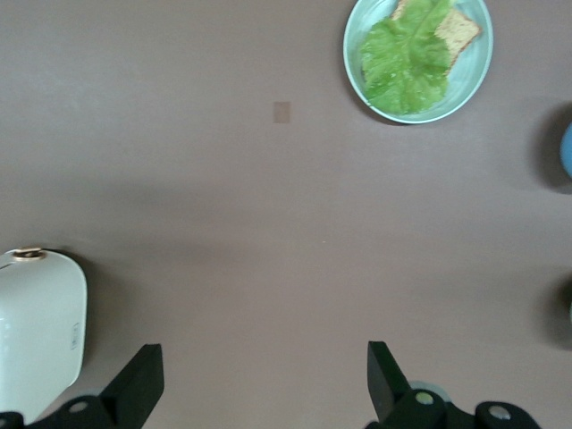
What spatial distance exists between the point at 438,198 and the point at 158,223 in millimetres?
425

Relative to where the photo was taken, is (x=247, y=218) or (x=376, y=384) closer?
(x=376, y=384)

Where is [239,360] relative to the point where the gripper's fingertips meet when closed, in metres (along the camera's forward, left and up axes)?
(0.404, 0.071, -0.172)

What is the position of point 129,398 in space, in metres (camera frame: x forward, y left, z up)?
(0.118, 0.055, -0.062)

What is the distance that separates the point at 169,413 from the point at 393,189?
0.527 meters

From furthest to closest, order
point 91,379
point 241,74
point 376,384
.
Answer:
1. point 91,379
2. point 241,74
3. point 376,384

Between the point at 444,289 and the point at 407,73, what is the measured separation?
32.9 centimetres

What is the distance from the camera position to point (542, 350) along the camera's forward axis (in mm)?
566

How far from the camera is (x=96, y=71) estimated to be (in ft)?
1.590

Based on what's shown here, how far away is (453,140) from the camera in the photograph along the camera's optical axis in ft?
1.655

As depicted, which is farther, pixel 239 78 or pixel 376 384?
pixel 239 78

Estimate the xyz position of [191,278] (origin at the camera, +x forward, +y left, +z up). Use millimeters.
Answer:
(541, 152, -94)

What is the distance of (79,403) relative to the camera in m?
0.104

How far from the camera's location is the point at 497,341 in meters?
0.563

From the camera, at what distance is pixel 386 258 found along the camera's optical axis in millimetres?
537

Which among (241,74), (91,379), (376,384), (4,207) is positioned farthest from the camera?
(91,379)

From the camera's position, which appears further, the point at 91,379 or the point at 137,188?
the point at 91,379

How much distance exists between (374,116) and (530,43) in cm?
23.7

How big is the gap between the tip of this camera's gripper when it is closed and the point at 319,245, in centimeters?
37.3

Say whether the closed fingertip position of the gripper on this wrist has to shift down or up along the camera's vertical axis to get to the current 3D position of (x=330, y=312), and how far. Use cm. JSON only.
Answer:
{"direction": "down", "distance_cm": 8.8}

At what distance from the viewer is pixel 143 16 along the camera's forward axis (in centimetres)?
47.2

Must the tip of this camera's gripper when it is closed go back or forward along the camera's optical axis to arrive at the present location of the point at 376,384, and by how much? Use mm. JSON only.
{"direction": "back", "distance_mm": 33}

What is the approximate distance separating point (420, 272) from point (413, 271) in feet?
0.037

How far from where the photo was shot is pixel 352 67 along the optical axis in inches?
18.21

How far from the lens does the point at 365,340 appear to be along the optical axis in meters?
0.562

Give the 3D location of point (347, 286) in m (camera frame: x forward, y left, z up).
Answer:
(0.545, -0.092, -0.107)

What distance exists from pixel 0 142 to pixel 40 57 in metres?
0.138
